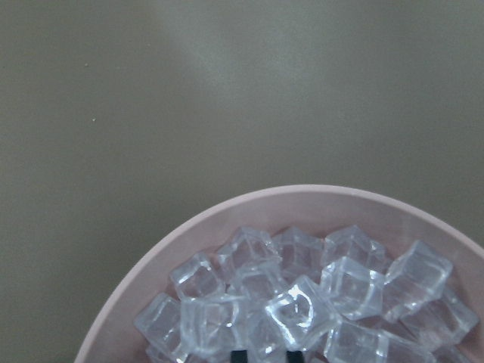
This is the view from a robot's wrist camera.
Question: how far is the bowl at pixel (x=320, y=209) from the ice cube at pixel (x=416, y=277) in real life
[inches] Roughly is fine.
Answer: 2

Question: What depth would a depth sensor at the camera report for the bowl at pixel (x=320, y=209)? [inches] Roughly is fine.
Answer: 7

